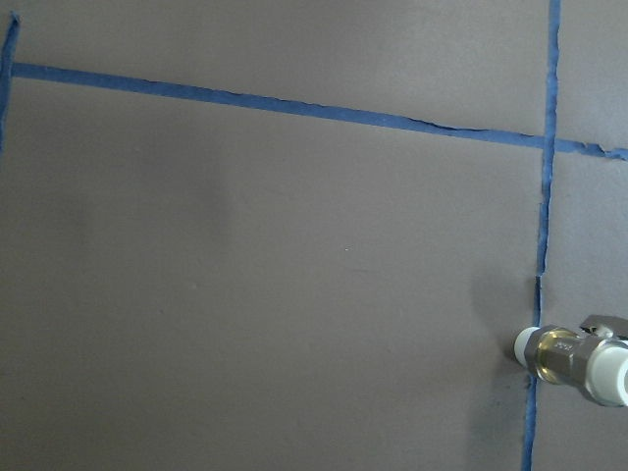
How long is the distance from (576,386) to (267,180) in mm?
243

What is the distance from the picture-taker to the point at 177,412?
31.6 centimetres

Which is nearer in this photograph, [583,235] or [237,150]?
[237,150]

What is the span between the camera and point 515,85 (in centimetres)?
36.0

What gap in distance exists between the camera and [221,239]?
32.5cm

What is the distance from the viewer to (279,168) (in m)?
0.332

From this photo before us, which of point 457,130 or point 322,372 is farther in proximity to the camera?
point 457,130

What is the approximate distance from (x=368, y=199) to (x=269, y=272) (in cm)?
9.1

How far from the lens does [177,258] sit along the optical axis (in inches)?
12.60

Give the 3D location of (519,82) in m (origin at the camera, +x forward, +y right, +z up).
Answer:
(0.361, 0.162, 0.123)

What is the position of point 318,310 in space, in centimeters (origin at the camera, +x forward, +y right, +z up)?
(33.2, 0.3, -5.3)

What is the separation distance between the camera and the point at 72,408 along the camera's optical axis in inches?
12.07

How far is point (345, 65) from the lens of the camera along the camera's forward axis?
34.2 centimetres

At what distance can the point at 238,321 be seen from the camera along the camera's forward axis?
32.4 centimetres

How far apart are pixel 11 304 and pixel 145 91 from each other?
6.73 inches

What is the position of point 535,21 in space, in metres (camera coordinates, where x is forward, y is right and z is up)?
(0.365, 0.177, 0.174)

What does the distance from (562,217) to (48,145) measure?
15.14 inches

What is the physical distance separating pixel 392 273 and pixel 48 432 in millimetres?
261

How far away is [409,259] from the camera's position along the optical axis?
0.343 metres

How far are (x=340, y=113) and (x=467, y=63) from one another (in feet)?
0.360
